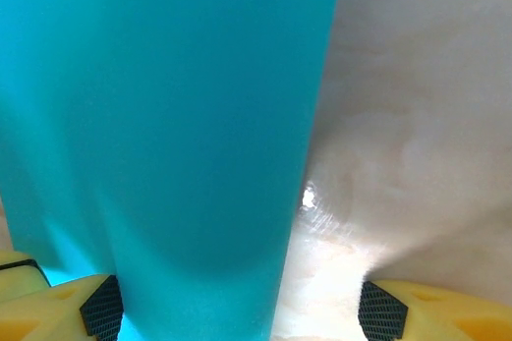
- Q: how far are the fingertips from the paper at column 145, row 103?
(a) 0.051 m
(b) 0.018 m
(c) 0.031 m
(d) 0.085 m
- a
